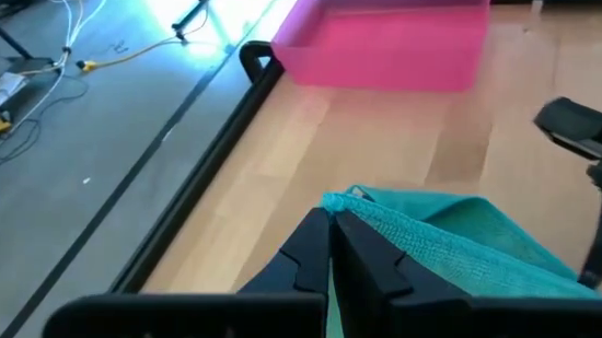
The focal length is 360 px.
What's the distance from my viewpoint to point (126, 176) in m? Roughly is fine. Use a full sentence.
Relative to the camera, point (126, 176) sits at a depth of 1.9 metres.
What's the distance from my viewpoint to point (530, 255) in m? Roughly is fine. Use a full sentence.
Relative to the camera, point (530, 255) sits at a depth of 0.3 metres.
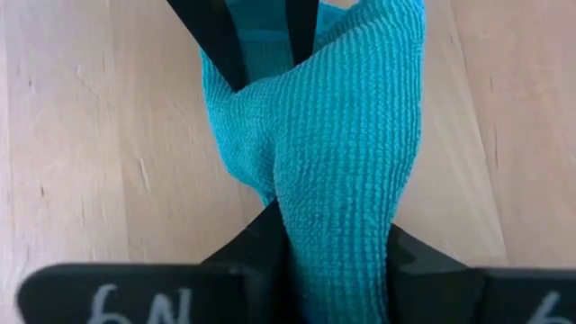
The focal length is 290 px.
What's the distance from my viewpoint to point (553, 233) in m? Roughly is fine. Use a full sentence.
Relative to the camera, point (553, 233) sits at a depth of 0.1 metres.
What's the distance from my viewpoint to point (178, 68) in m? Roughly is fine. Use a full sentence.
Relative to the camera, point (178, 68) sits at a depth of 0.1 metres.
